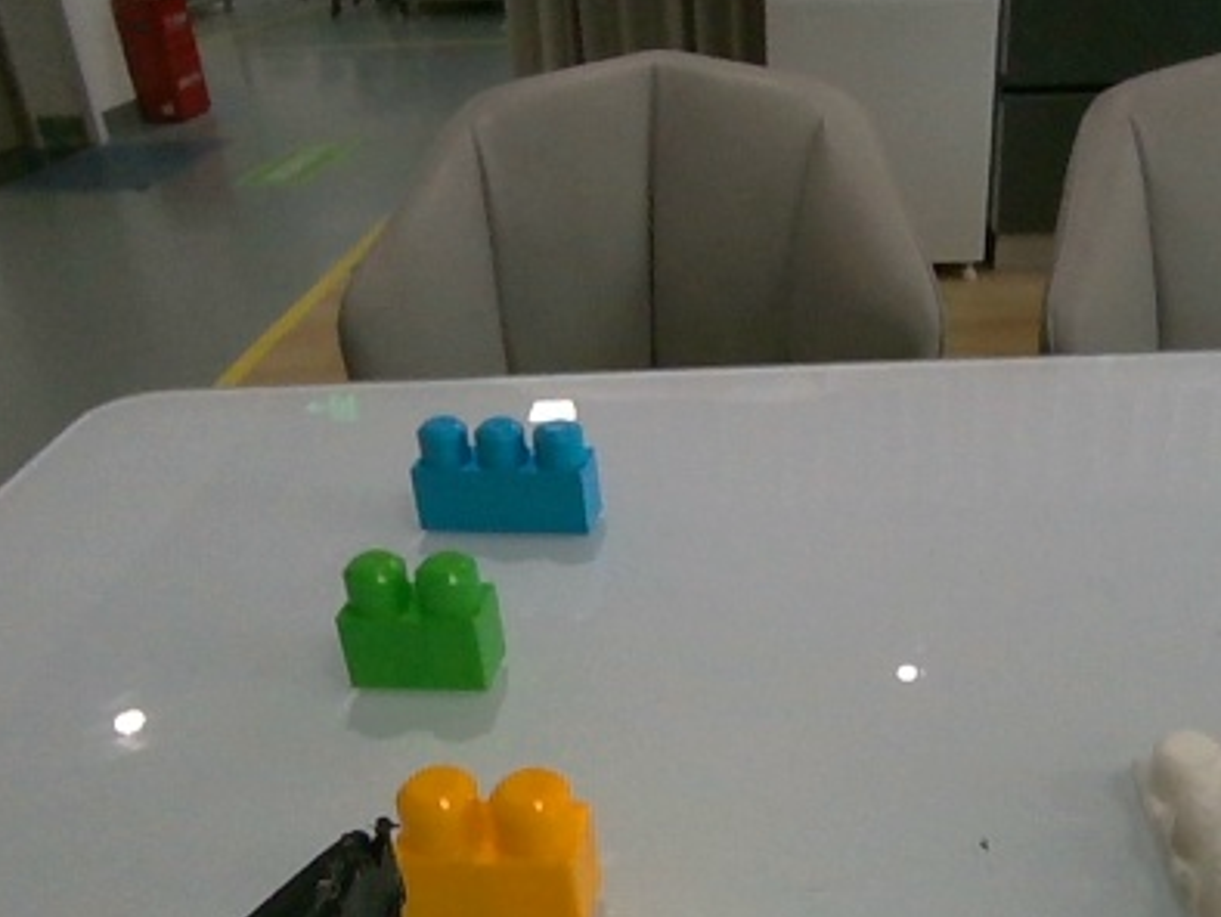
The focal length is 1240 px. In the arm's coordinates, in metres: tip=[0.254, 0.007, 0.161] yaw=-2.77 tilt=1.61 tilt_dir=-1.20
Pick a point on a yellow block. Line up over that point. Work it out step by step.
Yellow block: pixel (497, 850)
Where the gripper would land: below the image
Error right in the image ≈ -0.089 m
Error up in the image ≈ 0.235 m
Image right, in the arm's axes = (cos(yaw), sin(yaw)) = (cos(-2.77), sin(-2.77)) = (-0.932, -0.363)
Image up, in the arm's axes = (-sin(yaw), cos(yaw)) = (0.363, -0.932)
Move = error right × image right + error up × image up = -0.089 × (-0.932, -0.363) + 0.235 × (0.363, -0.932) = (0.168, -0.187) m
New position = tip + move = (0.254, 0.007) + (0.168, -0.187) = (0.422, -0.180) m
Distance to move = √(0.168² + (-0.187)²) = 0.251 m
Lined up before moving (within 0.02 m)? 0.251 ≥ 0.02, so no
